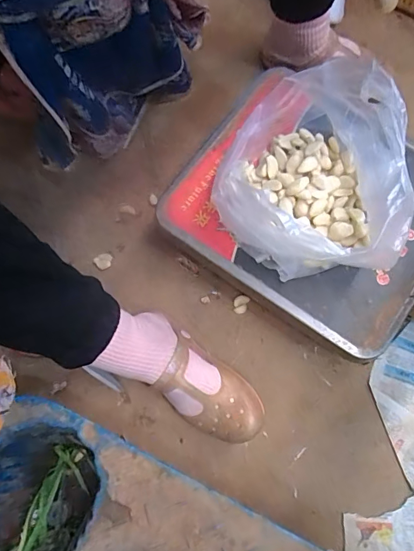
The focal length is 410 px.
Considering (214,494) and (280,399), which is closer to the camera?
(214,494)

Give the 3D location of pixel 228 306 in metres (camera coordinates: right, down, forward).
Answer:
(0.031, 0.045, 0.589)

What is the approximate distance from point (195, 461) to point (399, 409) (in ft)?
0.920

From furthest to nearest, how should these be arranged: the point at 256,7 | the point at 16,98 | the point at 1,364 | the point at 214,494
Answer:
the point at 256,7 → the point at 16,98 → the point at 214,494 → the point at 1,364

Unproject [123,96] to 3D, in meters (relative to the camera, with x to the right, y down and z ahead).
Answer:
(-0.133, -0.286, 0.702)

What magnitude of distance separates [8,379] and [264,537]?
27.8 cm

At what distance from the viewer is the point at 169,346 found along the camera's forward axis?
491 mm

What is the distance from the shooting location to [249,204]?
1.451 feet

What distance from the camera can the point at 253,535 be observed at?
37.5 centimetres

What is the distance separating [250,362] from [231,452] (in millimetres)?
122

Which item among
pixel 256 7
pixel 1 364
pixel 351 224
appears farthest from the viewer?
pixel 256 7

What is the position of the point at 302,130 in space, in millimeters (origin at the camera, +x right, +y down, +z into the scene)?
(126, -190, 554)

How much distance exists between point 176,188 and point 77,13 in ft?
0.669

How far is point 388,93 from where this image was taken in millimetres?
441

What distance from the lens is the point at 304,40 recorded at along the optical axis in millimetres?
621

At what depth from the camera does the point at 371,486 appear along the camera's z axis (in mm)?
501

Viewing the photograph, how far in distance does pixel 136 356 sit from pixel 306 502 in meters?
0.288

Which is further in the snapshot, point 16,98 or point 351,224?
point 16,98

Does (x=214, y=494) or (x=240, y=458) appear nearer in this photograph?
(x=214, y=494)

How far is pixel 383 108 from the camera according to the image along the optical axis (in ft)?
1.457

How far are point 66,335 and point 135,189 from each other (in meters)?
0.341

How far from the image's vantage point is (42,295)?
0.362 meters

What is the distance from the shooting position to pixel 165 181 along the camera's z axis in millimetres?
661
